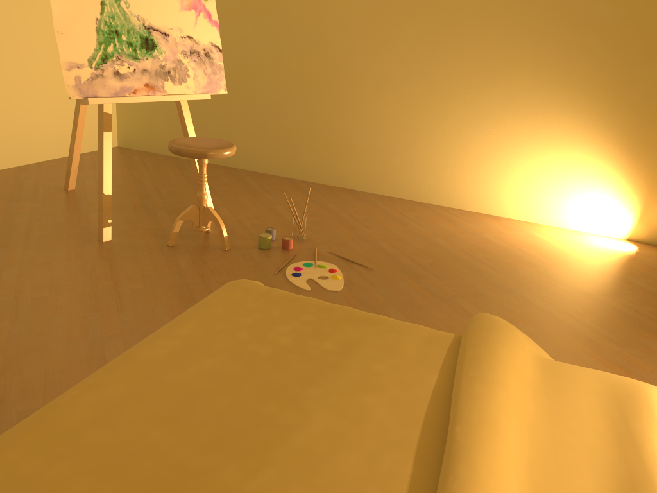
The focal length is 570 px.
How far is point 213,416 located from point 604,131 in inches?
138

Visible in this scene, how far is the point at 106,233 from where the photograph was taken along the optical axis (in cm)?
304

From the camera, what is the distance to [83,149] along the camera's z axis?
4888 millimetres

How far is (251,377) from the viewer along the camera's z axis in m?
1.24

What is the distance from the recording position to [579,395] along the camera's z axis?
1288 mm

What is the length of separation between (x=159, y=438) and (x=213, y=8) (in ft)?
9.84

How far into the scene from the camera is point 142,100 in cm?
306

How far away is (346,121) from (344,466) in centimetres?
364

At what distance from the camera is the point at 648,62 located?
3545 millimetres

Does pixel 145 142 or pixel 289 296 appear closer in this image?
pixel 289 296

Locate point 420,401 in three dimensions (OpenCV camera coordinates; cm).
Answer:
(20, 33, 121)

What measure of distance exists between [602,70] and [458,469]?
3469 mm

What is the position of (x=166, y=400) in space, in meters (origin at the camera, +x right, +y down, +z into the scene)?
(-0.32, 0.31, 1.14)

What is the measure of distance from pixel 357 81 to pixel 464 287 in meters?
2.05

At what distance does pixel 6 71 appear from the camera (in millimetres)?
4061

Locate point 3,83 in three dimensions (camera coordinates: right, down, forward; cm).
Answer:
(-232, -116, 406)

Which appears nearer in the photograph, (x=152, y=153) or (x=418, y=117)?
(x=418, y=117)

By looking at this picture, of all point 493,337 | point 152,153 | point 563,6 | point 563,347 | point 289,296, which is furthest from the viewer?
point 152,153

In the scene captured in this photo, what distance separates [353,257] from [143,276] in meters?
1.11

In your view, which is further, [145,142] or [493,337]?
[145,142]

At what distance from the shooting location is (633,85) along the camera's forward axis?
3.61m

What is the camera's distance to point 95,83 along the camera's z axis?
2.85 m

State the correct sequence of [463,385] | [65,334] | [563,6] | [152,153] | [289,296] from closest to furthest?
[463,385], [289,296], [65,334], [563,6], [152,153]
